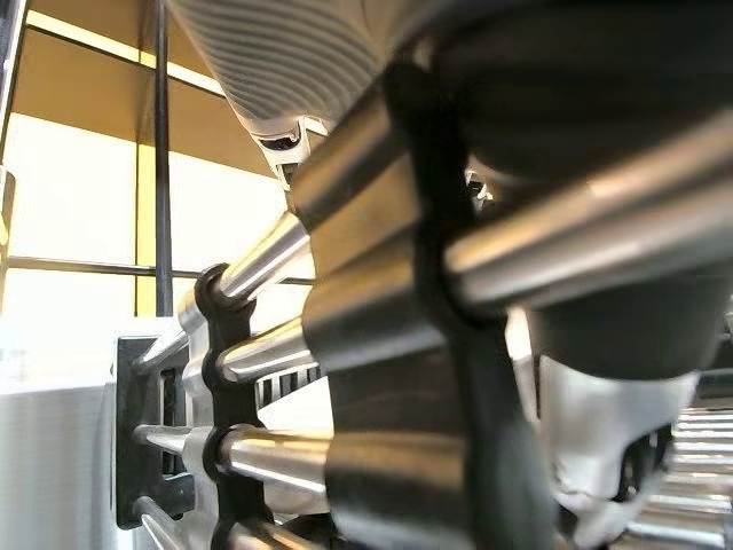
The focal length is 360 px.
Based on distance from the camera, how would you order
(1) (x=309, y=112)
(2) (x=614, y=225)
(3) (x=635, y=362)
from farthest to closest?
(1) (x=309, y=112), (3) (x=635, y=362), (2) (x=614, y=225)

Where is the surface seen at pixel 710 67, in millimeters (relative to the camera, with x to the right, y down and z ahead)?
(39, -26, 40)

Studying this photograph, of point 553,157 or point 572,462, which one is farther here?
point 572,462

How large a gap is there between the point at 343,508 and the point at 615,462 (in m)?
0.054

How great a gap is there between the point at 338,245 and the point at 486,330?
0.101 ft

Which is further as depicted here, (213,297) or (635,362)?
(213,297)

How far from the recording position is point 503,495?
0.051 meters

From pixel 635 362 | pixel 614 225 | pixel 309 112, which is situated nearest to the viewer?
pixel 614 225

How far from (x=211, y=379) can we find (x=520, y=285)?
88mm

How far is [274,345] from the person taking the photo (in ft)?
0.285

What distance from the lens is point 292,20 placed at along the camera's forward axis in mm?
60

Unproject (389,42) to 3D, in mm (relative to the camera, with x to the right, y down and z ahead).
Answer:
(3, -39, 55)

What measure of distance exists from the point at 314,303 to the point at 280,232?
2.9 centimetres

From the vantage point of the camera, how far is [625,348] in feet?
0.197

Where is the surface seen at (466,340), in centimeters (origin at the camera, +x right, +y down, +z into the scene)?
(1.3, 0.6, 5.0)

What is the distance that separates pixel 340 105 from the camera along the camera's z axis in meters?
0.078

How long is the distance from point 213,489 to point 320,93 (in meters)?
0.100

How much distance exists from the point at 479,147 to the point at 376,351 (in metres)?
0.037

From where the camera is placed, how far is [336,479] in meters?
0.065

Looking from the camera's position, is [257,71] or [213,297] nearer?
[257,71]

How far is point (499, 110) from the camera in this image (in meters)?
0.052

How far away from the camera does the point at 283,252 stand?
0.288 feet

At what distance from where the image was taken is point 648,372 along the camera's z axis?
0.202 ft
